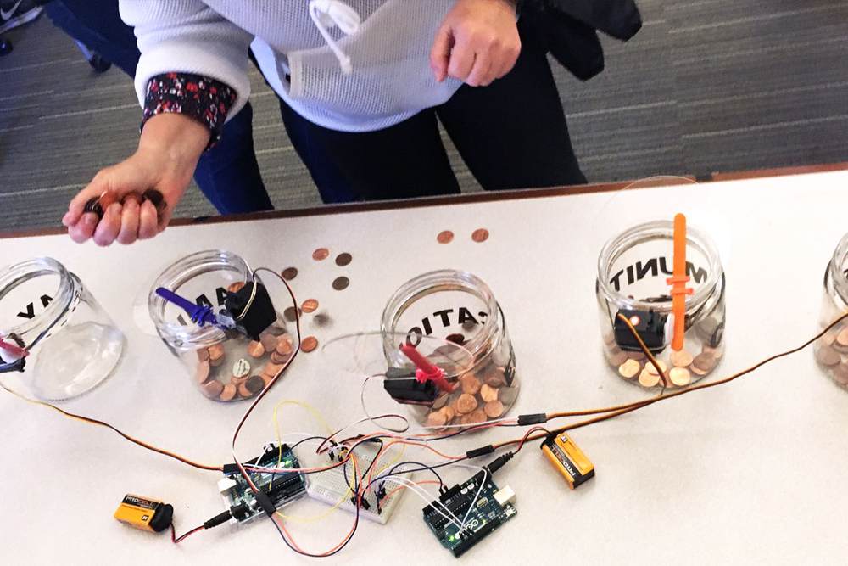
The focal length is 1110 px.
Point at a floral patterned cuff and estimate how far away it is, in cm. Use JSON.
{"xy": [190, 100], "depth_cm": 109.6}
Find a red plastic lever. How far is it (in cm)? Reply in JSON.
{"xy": [426, 368], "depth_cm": 90.8}
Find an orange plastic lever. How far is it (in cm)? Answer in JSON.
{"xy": [679, 282], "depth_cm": 89.3}
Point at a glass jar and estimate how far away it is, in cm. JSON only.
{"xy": [653, 305], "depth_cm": 90.9}
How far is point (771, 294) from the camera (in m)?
0.987
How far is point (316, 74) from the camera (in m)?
1.140
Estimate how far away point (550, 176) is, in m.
1.242
